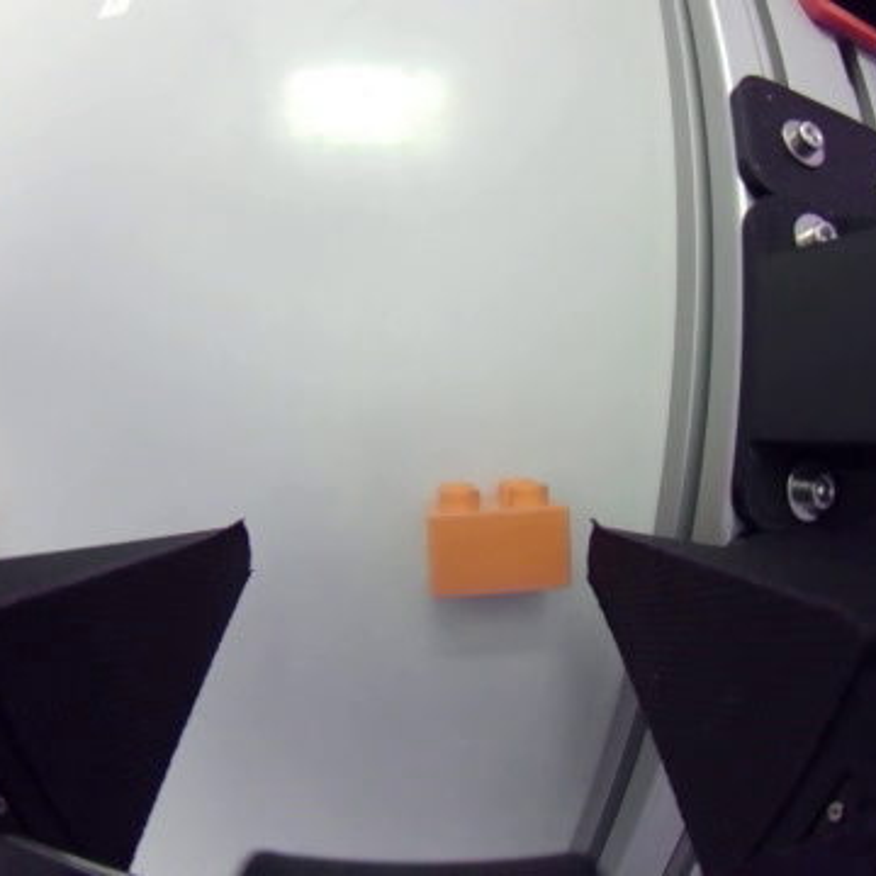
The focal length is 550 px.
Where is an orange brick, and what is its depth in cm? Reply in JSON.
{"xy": [497, 536], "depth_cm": 11.6}
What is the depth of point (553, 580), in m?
0.12
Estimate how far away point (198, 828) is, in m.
0.14
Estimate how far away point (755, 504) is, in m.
0.10
